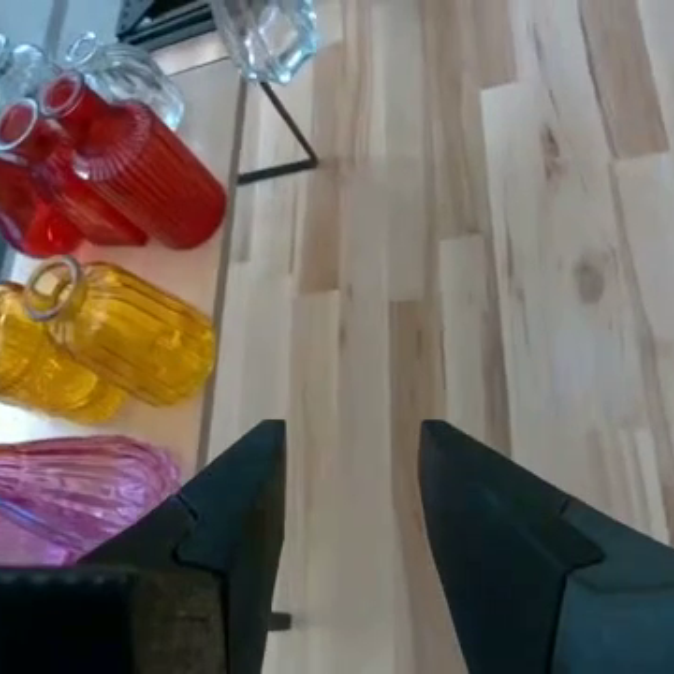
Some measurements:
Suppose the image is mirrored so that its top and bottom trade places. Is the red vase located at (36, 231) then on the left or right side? left
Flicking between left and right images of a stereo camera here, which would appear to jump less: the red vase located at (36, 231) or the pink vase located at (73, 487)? the red vase
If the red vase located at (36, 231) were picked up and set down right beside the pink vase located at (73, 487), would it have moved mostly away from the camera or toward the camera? toward the camera
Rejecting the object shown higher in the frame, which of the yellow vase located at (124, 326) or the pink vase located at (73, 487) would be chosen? the pink vase
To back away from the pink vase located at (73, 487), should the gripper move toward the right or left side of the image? right
